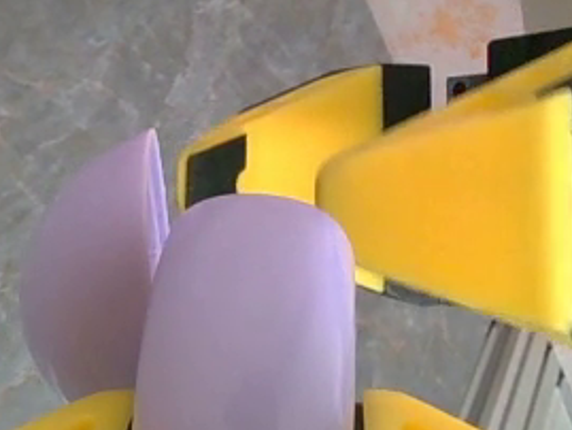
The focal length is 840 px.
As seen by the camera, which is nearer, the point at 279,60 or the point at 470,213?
the point at 470,213

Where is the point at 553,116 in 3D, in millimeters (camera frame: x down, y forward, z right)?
(-14, 120, 38)

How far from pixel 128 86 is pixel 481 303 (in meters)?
0.269

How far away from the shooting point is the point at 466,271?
125 millimetres

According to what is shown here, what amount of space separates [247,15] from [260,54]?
22 mm

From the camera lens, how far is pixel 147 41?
1.254ft

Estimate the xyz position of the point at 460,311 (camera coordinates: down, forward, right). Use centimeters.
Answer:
(6.7, 60.7, 12.2)

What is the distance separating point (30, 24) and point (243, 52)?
0.144 metres

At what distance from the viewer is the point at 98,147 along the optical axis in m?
0.345

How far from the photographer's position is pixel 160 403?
72 millimetres

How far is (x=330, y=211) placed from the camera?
13.1cm

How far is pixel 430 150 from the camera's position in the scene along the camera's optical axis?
125 mm

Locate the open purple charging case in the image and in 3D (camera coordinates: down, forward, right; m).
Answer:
[241,403], at (0.015, 0.070, -0.004)

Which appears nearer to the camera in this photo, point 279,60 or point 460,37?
point 279,60

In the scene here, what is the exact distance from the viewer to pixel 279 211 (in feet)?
0.265

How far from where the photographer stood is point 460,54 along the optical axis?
642 millimetres

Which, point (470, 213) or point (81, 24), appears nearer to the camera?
point (470, 213)
